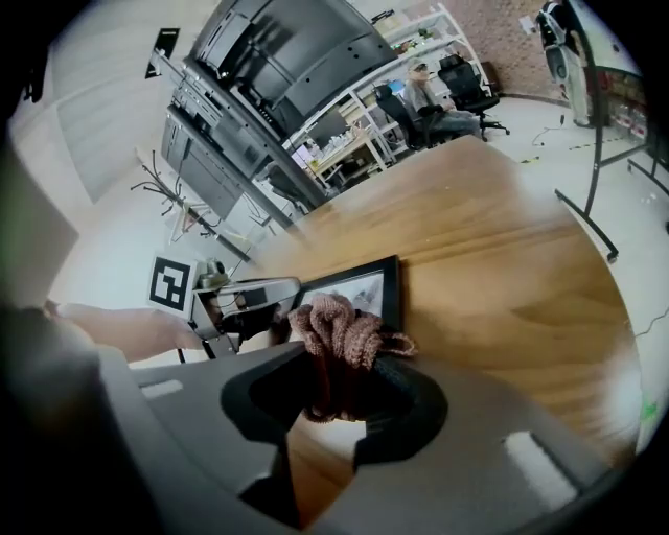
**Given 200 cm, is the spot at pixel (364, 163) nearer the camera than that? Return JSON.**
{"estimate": false}

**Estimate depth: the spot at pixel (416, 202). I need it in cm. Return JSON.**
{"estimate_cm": 20.8}

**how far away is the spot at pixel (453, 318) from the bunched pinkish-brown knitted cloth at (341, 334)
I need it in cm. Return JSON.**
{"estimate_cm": 8.4}

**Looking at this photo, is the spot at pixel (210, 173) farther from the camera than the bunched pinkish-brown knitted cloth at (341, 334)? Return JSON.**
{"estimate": true}

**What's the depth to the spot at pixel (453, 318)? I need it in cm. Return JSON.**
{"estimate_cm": 9.8}

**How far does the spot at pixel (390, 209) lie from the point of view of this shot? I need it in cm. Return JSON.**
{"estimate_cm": 24.0}

